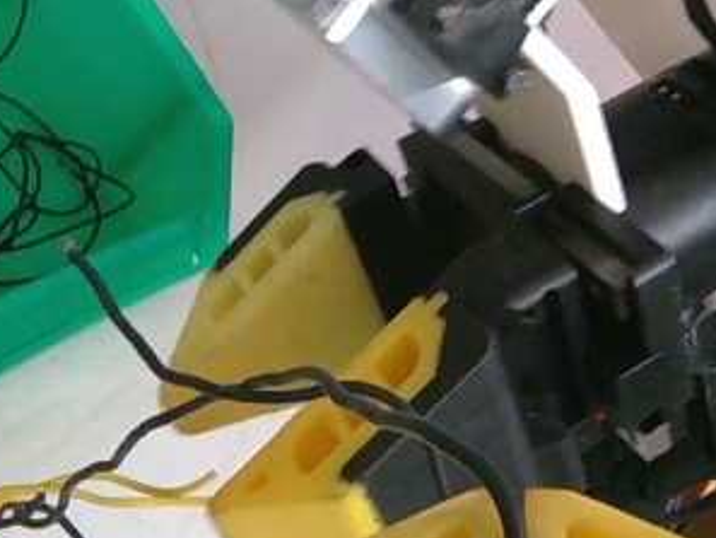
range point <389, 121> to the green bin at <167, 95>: 7.1 inches
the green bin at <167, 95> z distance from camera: 14.6 inches
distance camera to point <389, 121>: 20.8 inches
